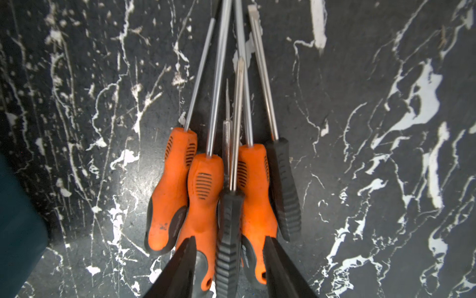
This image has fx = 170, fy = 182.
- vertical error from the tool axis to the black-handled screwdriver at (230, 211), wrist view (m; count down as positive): -0.012
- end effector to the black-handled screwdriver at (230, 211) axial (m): 0.013
